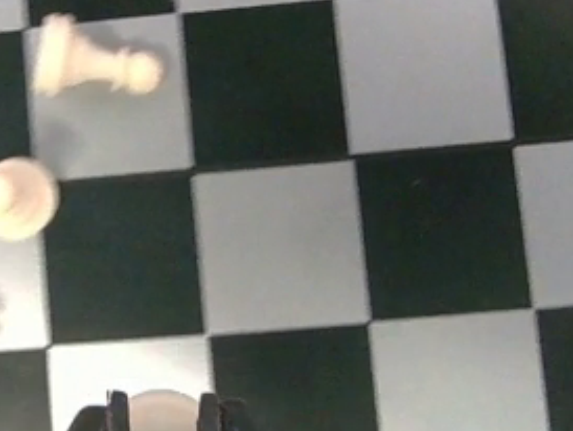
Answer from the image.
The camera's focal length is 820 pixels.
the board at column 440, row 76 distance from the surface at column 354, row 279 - 0.04 m.
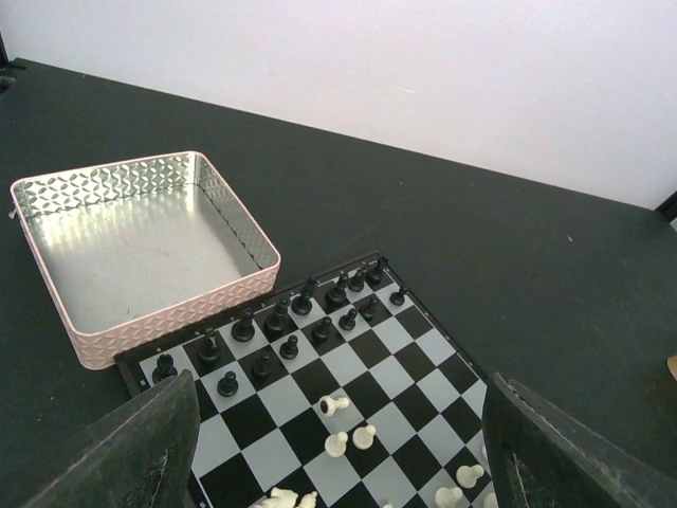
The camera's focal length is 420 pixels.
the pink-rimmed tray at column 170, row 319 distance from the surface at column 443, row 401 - 0.24 m.
